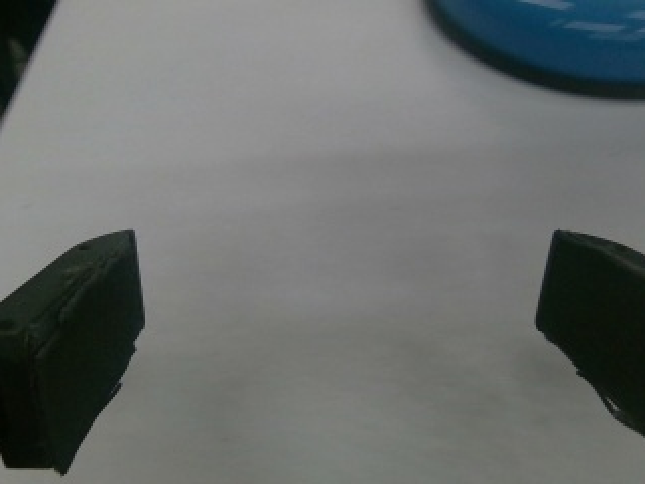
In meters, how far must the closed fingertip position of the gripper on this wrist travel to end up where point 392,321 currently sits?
0.02

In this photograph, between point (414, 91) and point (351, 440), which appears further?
point (414, 91)

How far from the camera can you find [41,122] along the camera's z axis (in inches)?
6.67

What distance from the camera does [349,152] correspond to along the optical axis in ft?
0.51

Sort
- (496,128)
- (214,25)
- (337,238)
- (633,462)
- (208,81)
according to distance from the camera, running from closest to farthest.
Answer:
(633,462) < (337,238) < (496,128) < (208,81) < (214,25)

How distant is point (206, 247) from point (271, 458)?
6.4cm

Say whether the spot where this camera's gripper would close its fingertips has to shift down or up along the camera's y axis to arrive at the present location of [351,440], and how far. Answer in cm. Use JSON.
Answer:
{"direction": "down", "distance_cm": 4.0}

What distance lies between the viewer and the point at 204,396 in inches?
4.28

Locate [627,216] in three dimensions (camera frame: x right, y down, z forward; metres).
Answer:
(0.090, -0.007, 0.135)

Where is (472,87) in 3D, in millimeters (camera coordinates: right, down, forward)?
(56, -58, 169)

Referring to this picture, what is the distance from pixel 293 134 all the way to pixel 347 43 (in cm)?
5.7

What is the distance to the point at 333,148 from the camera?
15.6 centimetres

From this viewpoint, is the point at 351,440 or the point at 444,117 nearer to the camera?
the point at 351,440

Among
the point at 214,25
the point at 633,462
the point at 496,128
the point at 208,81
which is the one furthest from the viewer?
the point at 214,25

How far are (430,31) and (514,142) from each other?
2.72 inches

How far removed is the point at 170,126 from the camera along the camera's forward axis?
166 millimetres

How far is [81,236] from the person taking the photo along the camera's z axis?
5.43 inches

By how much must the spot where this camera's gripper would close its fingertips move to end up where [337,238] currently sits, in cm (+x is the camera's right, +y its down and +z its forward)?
(0.2, -0.7, 2.2)

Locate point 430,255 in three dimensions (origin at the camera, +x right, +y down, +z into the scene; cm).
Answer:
(3.1, 0.4, 13.1)

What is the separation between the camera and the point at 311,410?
0.349 ft

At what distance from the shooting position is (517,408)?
10.6 cm

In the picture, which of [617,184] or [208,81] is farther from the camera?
[208,81]

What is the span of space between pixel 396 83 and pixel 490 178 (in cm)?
5.5

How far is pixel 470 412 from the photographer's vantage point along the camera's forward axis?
106 mm

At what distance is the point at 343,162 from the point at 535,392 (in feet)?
0.29

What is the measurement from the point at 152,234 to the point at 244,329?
4.7 centimetres

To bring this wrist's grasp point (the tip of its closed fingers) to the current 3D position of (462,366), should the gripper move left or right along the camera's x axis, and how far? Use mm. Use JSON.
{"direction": "right", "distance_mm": 32}
